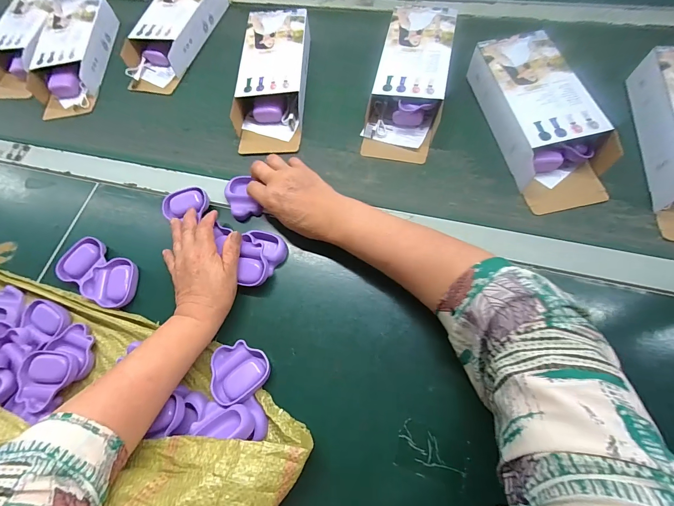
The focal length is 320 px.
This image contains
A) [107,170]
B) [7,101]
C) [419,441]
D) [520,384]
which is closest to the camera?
[520,384]

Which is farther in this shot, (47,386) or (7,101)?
(7,101)

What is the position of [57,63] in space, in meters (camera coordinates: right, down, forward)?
(-0.466, -0.317, 0.536)

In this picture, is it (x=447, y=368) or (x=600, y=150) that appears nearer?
(x=447, y=368)

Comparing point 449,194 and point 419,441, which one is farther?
point 449,194

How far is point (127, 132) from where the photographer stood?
20.43 inches

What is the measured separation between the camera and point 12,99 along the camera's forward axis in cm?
59.0

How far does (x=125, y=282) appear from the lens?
0.411 metres

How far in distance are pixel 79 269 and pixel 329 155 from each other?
0.371 m

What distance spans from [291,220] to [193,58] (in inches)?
16.25

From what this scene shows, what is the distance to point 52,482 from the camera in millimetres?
227

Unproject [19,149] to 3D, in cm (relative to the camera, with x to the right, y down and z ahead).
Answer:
(-52.4, -17.1, 53.0)

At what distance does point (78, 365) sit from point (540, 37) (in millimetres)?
706

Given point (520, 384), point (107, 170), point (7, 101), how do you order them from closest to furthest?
point (520, 384) → point (107, 170) → point (7, 101)

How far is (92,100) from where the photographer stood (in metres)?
0.562

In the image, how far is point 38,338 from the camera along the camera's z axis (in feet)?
1.290

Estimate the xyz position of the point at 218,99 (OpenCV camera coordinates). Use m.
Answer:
(-0.200, -0.257, 0.539)

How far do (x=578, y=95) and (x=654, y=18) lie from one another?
240 millimetres

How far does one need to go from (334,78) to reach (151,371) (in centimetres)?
48.5

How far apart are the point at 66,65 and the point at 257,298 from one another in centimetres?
53.4

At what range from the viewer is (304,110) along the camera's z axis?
1.639 feet

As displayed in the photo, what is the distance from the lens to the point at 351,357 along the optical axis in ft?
1.190

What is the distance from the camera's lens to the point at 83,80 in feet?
1.772
